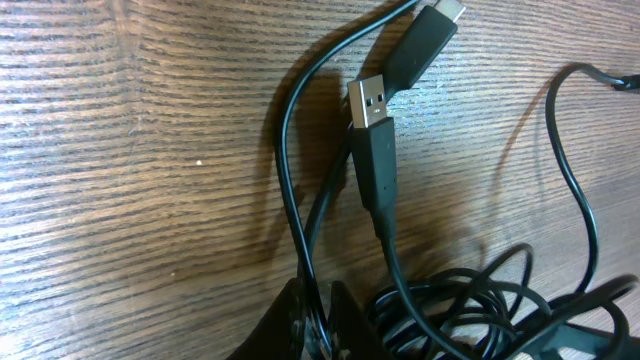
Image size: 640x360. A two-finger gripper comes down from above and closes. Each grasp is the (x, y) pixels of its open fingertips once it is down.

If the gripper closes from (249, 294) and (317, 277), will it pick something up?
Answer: No

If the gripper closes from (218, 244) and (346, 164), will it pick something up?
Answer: Yes

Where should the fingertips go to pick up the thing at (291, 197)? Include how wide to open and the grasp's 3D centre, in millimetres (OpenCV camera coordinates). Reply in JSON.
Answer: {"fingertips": [[201, 222], [354, 163]], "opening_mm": 50, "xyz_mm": [-11, 3, 97]}

